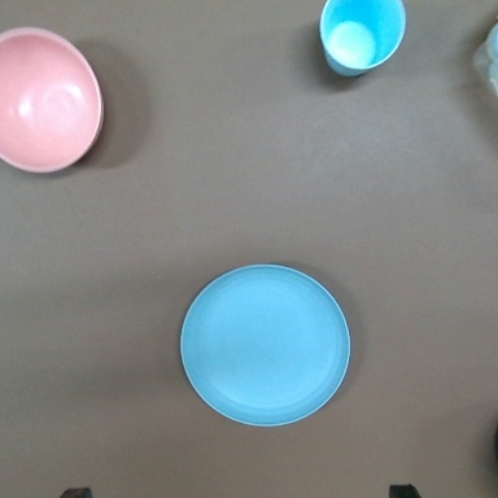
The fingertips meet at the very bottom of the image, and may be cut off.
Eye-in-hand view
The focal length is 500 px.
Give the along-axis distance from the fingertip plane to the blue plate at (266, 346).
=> About 448 mm
